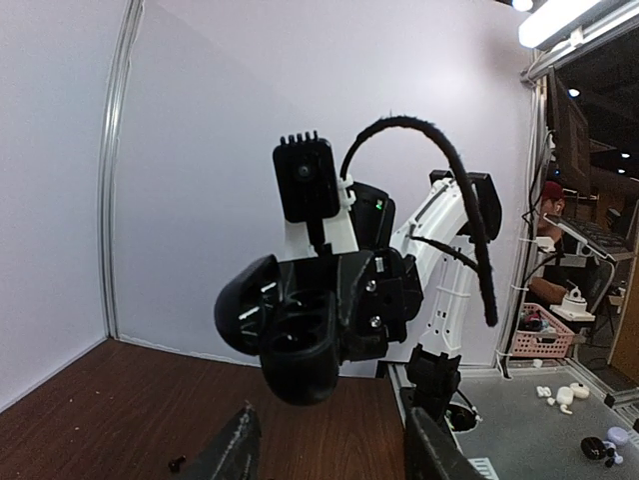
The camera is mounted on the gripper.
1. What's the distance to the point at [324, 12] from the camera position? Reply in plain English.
It's roughly 64.4 centimetres from the lens.
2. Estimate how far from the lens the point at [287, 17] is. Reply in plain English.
Somewhere near 64.9 centimetres.
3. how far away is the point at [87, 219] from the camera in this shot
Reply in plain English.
The camera is 66.7 centimetres from the point at [87, 219].
